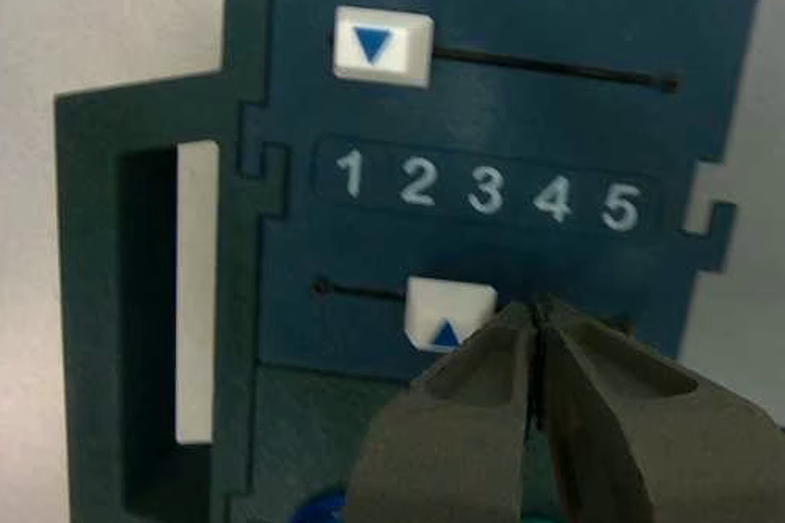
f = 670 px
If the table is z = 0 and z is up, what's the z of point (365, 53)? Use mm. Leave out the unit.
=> 104
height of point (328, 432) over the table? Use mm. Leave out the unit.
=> 88
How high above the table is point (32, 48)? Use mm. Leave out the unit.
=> 0
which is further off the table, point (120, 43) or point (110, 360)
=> point (110, 360)
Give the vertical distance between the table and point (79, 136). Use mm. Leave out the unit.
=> 88
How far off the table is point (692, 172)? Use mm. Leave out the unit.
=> 87
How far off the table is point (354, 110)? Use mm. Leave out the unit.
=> 88
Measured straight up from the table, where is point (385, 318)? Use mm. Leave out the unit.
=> 88
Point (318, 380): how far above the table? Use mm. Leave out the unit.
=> 88
